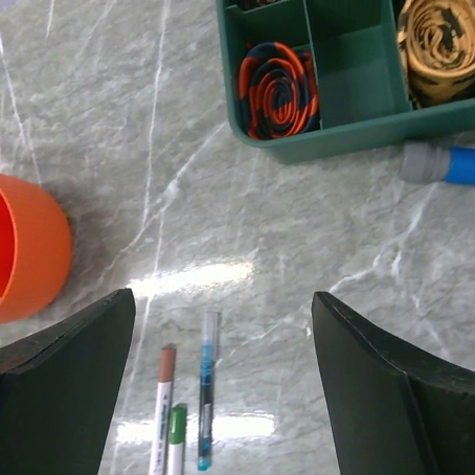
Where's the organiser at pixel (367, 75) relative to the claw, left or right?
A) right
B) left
A
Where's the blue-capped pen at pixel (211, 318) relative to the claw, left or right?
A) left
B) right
A
